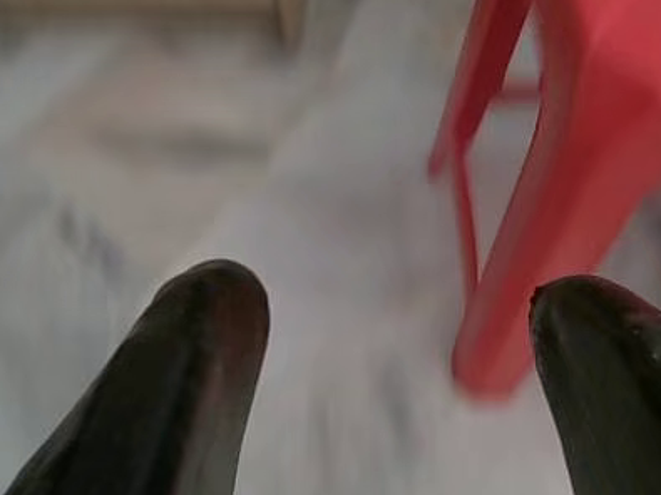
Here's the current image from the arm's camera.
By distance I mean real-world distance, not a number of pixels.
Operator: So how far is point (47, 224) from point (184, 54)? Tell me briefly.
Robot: Roughly 308 mm in a straight line.
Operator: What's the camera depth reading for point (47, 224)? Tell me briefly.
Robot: Roughly 869 mm.
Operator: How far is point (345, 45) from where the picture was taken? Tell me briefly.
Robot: Depth: 960 mm.
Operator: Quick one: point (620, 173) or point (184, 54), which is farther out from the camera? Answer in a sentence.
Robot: I think point (184, 54).
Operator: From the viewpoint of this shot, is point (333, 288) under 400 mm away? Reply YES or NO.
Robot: NO.
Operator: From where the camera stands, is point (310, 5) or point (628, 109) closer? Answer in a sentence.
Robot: Point (628, 109) is closest.
